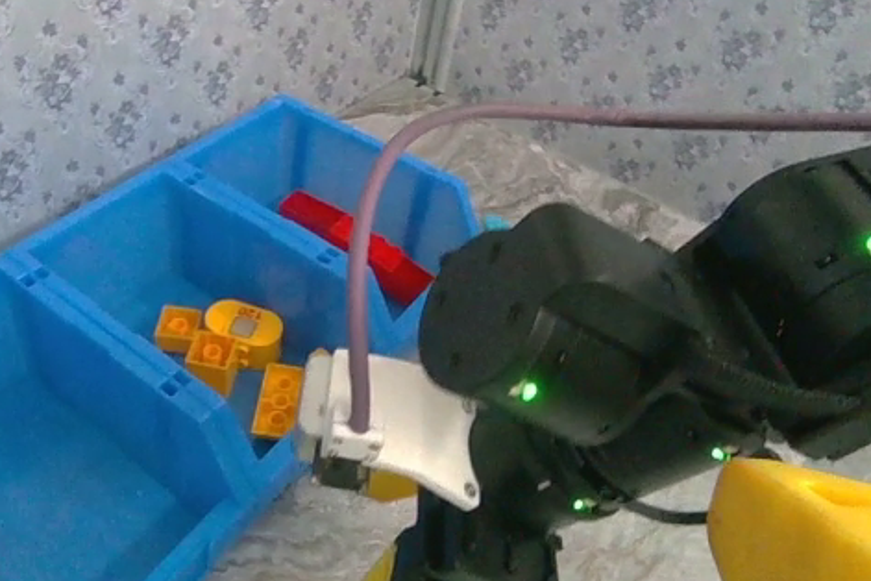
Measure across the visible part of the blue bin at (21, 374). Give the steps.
Physical size ≈ 25.3 cm
Edge pixels: (51, 227), (231, 541)
Size in the image = √((231 - 51)² + (541 - 227)²) = 362 px
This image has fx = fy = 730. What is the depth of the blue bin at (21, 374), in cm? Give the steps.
Distance from the camera = focal length · physical size / size in the image = 730 · 25.3 / 362 = 51.0 cm
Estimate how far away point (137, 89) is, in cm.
65.8
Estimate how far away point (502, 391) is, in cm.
22.0
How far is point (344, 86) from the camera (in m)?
0.91
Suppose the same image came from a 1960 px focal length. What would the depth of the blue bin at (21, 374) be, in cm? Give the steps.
Distance from the camera = focal length · physical size / size in the image = 1960 · 25.3 / 362 = 137.0 cm
